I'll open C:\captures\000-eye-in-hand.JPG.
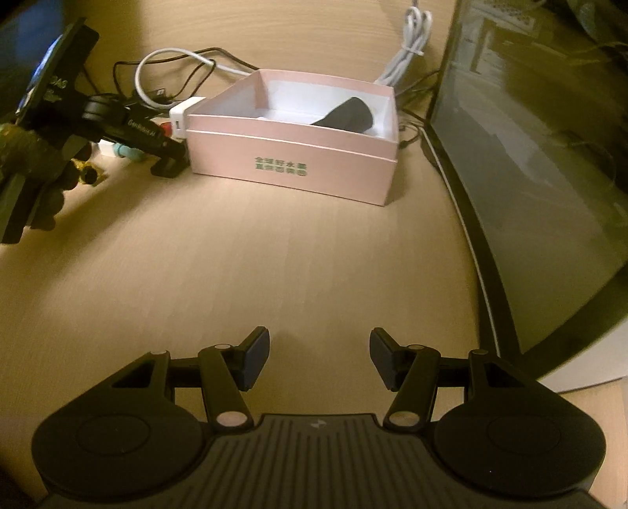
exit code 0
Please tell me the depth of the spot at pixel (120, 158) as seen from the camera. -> It's roughly 30.7 cm from the lens.
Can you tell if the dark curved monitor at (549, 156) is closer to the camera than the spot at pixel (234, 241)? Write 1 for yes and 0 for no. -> 1
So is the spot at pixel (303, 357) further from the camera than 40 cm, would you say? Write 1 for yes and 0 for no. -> 0
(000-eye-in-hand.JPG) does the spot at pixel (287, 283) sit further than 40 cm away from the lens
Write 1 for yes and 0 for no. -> 0
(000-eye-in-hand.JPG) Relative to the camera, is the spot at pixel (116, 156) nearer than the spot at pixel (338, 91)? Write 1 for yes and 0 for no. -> 1
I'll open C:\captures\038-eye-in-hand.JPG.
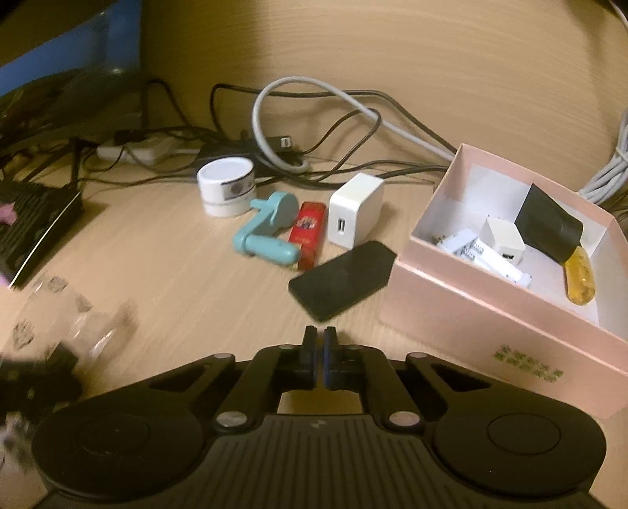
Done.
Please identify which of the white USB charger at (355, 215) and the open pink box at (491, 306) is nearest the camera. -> The open pink box is closest.
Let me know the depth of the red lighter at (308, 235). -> Maybe 22.2 cm.
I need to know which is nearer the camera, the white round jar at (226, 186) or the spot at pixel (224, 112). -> The white round jar at (226, 186) is closer.
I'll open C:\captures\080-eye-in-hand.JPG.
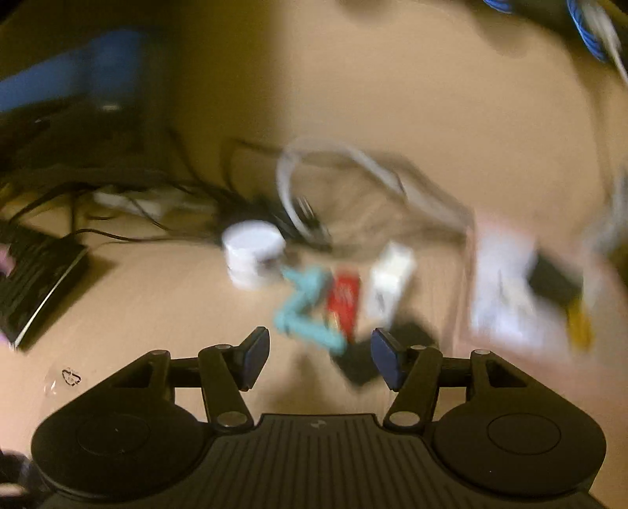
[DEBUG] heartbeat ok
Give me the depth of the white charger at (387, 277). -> Depth: 21.0 cm.
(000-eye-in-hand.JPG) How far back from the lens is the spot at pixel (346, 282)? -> Close to 21.5 cm.
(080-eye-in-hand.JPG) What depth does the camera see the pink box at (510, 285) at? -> About 25.3 cm from the camera.
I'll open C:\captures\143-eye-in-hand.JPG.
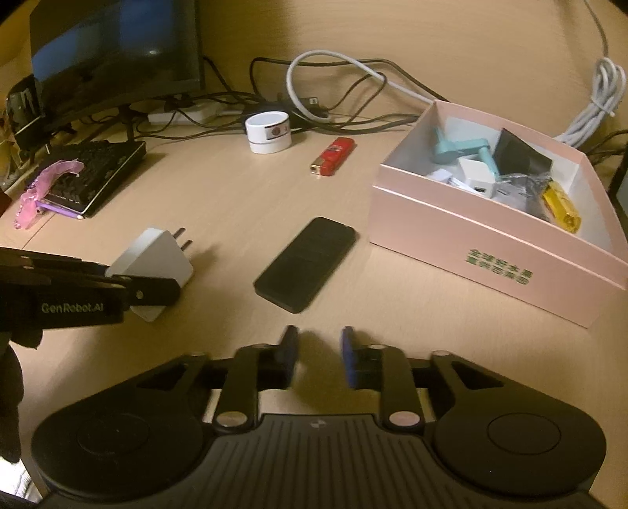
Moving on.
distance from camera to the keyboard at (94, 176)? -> Roughly 29.9 cm.
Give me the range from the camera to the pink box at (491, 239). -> The depth is 16.3 cm.
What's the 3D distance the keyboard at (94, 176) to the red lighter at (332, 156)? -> Best guess: 31.6 cm.
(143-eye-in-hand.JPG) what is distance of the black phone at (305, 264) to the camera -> 21.4 cm or so.
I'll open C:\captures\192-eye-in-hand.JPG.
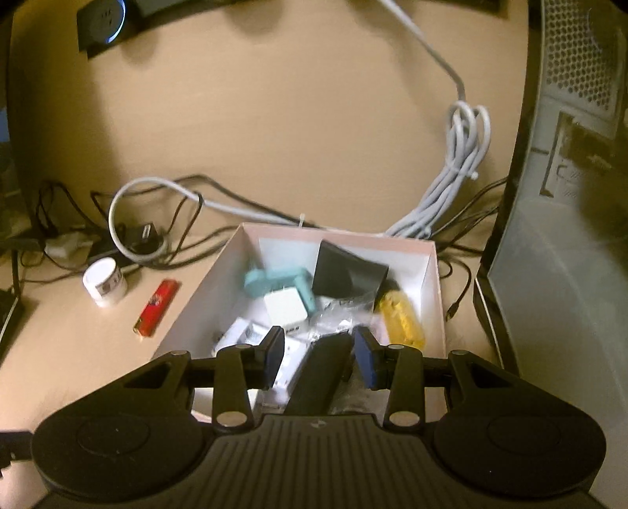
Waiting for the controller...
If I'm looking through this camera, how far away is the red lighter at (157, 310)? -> Estimated at 28.6 cm.
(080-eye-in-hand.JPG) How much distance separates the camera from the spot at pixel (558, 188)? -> I'd say 25.4 cm.
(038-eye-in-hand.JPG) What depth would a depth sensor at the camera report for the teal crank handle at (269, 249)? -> 19.7 cm or so.
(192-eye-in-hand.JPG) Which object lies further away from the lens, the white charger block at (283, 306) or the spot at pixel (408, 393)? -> The white charger block at (283, 306) is deeper.
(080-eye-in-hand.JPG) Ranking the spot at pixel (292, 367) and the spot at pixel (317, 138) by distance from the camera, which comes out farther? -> I think the spot at pixel (317, 138).
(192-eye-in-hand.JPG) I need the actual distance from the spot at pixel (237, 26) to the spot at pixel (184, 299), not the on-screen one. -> Around 30.6 cm, point to point.
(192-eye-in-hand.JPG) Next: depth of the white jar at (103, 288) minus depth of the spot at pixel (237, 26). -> 6.6 cm farther.
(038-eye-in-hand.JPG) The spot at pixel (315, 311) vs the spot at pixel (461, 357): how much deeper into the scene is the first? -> Estimated 3.0 cm.
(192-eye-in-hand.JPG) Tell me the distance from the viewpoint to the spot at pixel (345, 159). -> Looks like 30.5 cm.
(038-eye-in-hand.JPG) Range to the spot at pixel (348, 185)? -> It's about 21.2 cm away.
